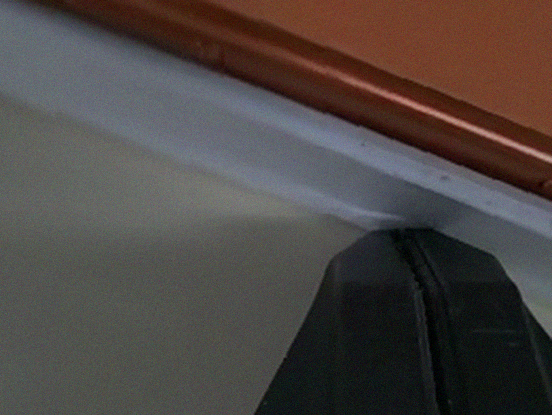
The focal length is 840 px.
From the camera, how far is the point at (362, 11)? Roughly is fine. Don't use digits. nine centimetres
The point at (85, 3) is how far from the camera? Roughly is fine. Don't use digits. eight centimetres
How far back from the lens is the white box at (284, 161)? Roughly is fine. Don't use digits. nine centimetres
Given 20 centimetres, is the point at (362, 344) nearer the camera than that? yes
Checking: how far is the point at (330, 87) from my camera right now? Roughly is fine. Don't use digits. eight centimetres
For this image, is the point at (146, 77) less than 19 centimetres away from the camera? yes
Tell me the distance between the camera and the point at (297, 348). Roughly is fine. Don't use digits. seven centimetres
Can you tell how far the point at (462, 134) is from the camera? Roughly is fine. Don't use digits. eight centimetres
